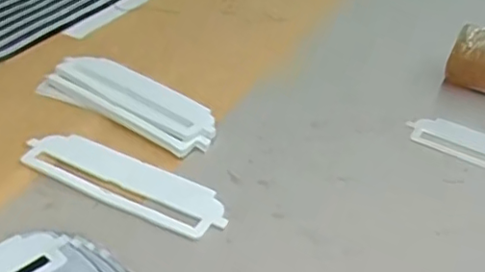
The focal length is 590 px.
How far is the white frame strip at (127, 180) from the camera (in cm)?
49.6
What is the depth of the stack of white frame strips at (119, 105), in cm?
58.0
